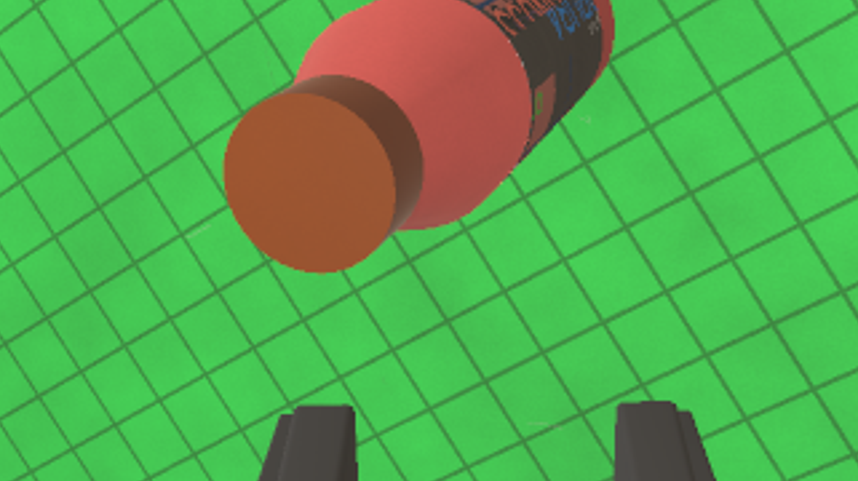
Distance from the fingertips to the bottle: eight centimetres.
